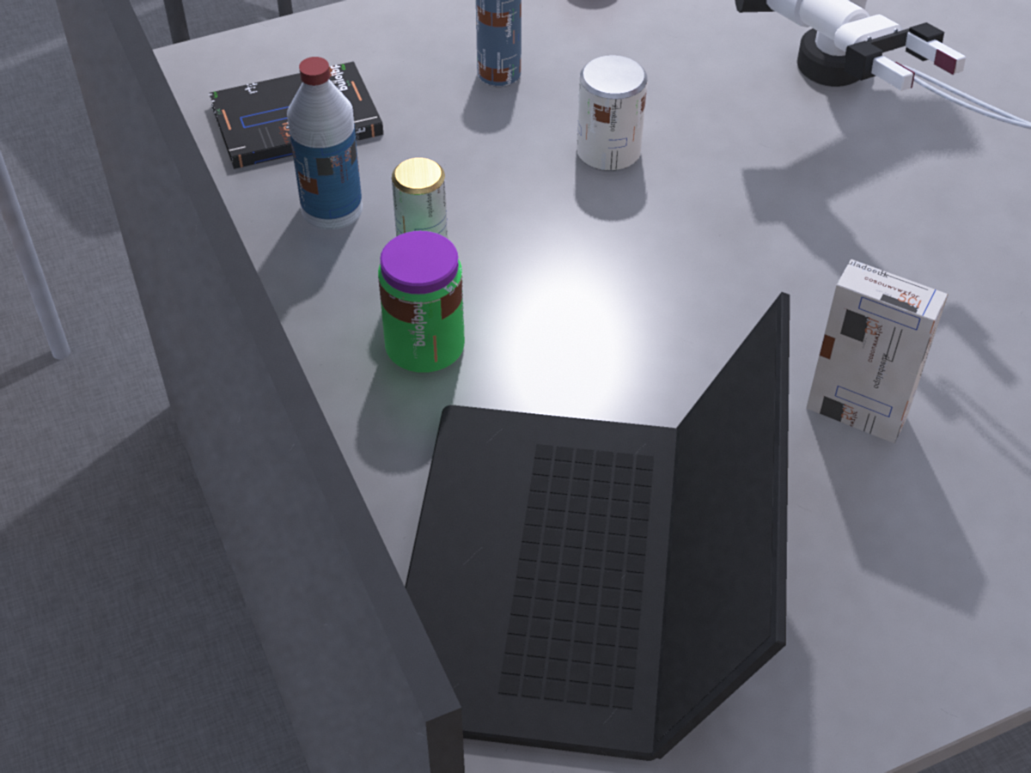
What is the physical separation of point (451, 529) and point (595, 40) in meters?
0.757

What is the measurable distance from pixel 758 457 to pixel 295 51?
90.7 centimetres

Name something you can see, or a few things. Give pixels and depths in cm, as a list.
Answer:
- can (611, 112): 156.8 cm

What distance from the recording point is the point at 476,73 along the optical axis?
1.751 metres

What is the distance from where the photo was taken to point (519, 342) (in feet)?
4.819

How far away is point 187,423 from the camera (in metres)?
1.948

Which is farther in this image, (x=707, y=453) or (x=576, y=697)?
(x=707, y=453)

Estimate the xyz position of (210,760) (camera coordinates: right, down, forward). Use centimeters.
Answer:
(-39.6, 48.5, 187.7)

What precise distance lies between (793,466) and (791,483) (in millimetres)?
21

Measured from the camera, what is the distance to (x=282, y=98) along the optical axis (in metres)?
1.691

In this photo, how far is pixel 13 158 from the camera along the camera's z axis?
263.6 centimetres

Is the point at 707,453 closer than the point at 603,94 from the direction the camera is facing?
Yes

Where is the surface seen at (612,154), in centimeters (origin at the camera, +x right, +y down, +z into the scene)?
(10.8, -25.9, 161.3)

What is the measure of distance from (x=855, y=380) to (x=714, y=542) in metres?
0.264

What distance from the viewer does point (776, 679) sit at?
1.222 m

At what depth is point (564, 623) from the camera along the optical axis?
124.2cm

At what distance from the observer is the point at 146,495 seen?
2.150m

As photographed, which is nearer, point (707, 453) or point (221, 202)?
point (221, 202)
